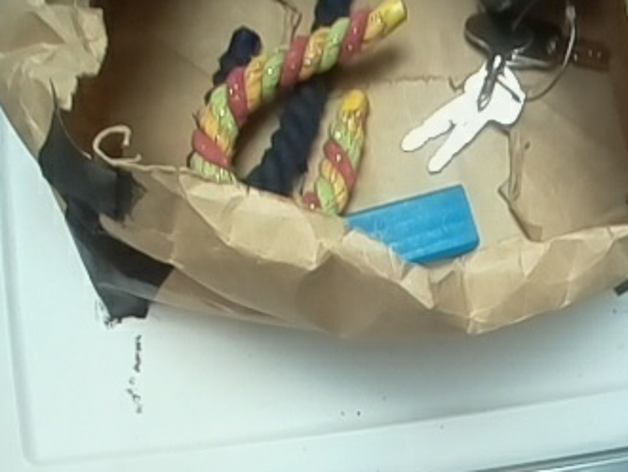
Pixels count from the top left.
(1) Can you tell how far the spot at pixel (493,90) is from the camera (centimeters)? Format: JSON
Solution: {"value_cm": 30.7}
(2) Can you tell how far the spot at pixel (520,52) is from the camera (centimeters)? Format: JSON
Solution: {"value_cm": 30.7}
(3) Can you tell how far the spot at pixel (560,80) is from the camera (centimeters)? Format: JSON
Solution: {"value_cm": 30.4}
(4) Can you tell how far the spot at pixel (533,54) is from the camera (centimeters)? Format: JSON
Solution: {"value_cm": 30.7}
